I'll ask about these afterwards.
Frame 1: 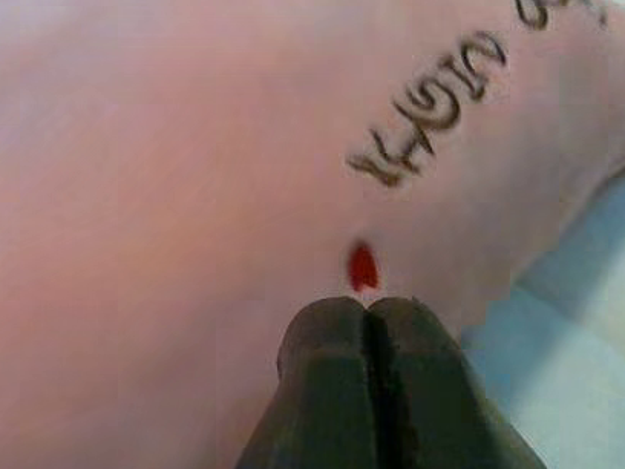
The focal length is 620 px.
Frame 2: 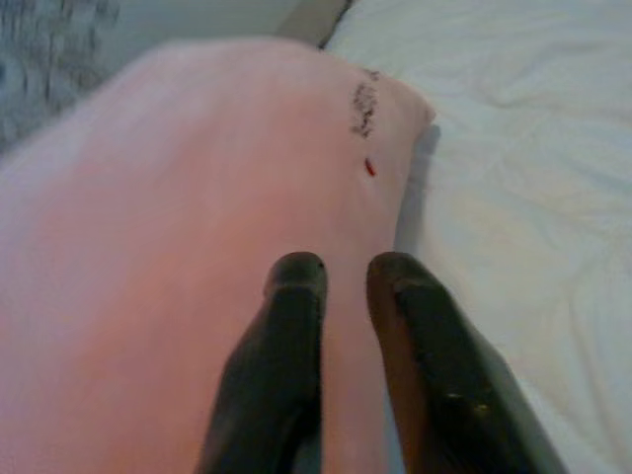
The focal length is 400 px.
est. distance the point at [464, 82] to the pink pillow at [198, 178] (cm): 33.3
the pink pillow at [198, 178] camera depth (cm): 17.6
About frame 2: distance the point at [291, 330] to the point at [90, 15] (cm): 42.8
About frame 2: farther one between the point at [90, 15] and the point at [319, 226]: point at [90, 15]
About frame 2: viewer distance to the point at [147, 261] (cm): 14.7
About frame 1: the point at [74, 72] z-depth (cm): 16.3
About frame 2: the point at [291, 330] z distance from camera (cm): 6.6
